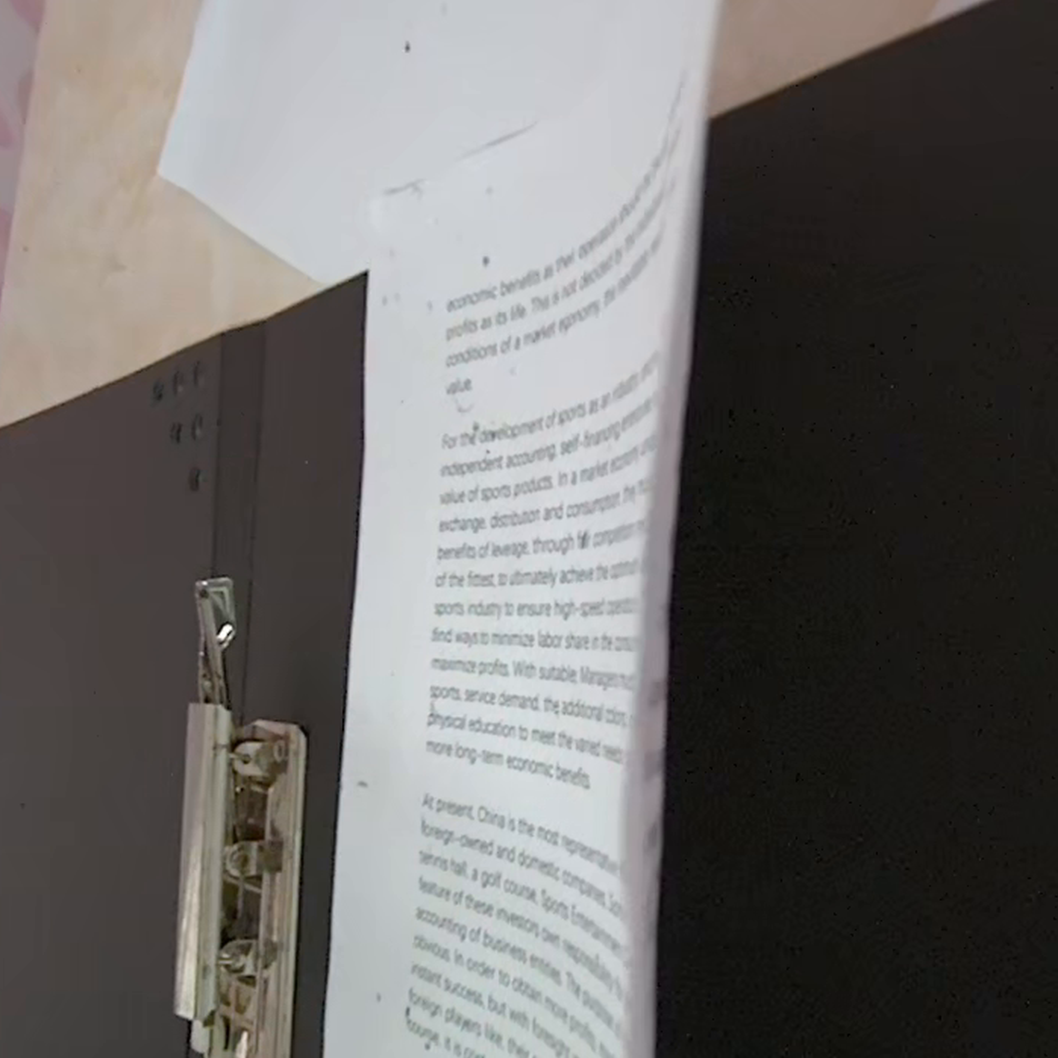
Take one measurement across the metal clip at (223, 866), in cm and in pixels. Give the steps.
Physical size ≈ 2.6 cm
Edge pixels: (180, 865), (294, 870)
Size in the image = √((294 - 180)² + (870 - 865)²) = 114 px
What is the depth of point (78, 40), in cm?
40.6
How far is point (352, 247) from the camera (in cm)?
25.2
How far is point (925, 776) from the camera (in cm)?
14.0
